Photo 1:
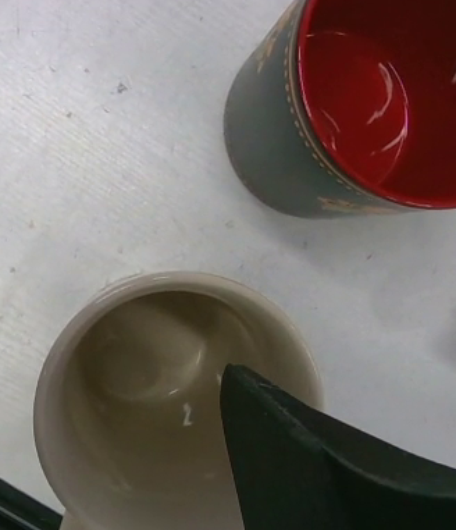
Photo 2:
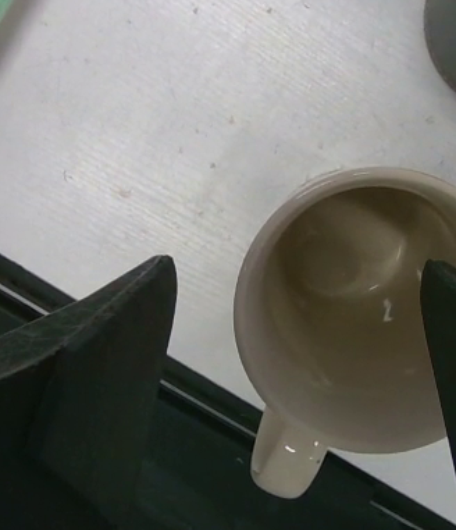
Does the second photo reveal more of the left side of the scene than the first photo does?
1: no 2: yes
2

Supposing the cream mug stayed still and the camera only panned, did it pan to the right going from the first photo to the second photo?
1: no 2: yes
1

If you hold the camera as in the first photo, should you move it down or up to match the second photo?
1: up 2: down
2

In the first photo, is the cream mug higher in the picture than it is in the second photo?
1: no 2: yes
1

